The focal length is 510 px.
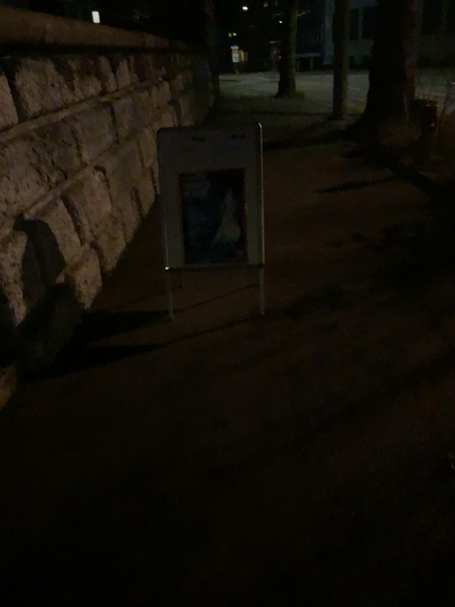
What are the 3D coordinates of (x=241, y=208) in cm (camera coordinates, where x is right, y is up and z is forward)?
(9, 55, 315)

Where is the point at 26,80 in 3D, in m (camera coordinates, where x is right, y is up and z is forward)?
(-1.18, 1.27, 2.97)

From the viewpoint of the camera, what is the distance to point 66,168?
11.1ft

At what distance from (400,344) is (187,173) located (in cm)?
163

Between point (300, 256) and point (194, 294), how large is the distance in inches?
43.5

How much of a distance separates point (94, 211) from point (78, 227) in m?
0.45

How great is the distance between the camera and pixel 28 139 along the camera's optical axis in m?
2.85

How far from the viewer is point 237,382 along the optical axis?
2613mm

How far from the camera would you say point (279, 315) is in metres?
3.32

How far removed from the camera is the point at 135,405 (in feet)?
8.06

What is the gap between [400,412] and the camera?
228cm

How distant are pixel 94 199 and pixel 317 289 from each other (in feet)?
6.07

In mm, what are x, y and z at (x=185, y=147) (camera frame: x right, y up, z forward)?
(-259, 932, 3150)

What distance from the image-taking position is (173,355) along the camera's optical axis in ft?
9.54

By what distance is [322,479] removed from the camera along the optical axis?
193 cm

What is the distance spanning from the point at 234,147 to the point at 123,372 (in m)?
1.52

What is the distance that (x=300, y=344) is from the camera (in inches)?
116

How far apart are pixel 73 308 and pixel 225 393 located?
125cm
